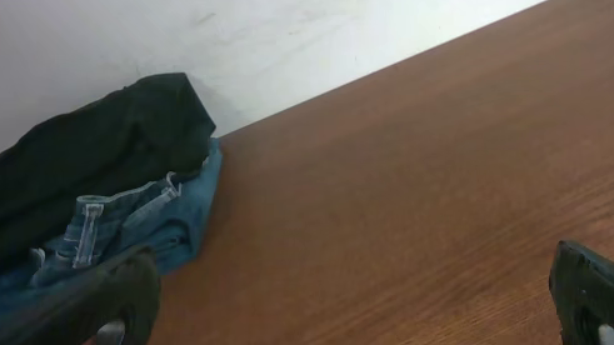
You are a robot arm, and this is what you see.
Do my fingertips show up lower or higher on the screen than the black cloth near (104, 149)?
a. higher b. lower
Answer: b.
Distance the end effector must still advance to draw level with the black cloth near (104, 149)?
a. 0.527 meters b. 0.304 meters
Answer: b.
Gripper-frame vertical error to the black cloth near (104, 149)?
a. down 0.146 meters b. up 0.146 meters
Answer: a.
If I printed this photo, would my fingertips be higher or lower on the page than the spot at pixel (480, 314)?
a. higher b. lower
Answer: a.
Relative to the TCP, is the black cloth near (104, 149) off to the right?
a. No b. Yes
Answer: a.
